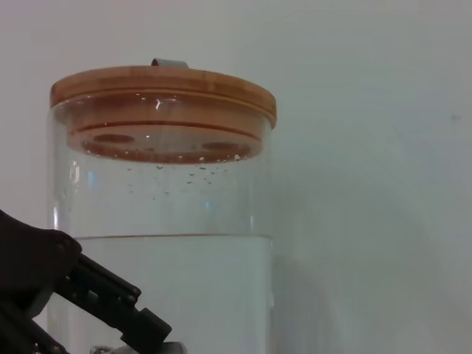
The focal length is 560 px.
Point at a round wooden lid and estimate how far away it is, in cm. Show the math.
Position in the image: (117, 79)
Endpoints: (58, 81), (275, 102)
Apparent size = √((275 - 58)² + (102 - 81)²) = 218 px
True size ≈ 13.4 cm
Distance from the camera = focal length · true size / apparent size = 560 · 13.4 / 218 = 34.4 cm
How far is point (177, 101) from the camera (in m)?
0.34
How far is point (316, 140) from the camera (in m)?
0.48
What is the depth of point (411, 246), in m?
0.43
